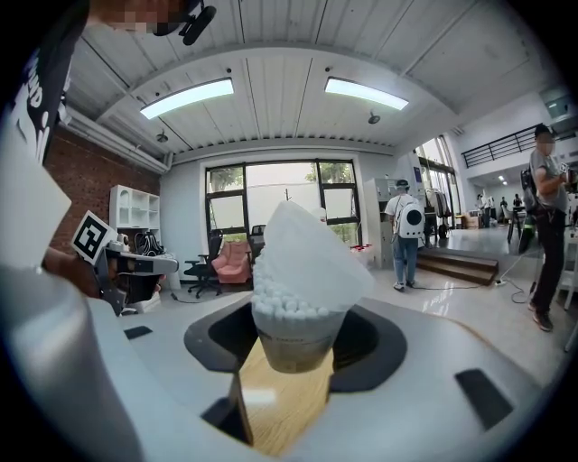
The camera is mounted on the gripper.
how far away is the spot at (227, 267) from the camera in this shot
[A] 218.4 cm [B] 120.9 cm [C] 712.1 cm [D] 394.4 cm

[A] 218.4 cm

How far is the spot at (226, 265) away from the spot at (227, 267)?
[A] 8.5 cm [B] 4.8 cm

[A] 8.5 cm

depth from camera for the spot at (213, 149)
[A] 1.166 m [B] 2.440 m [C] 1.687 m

[B] 2.440 m

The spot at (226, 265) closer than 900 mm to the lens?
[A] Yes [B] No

[B] No

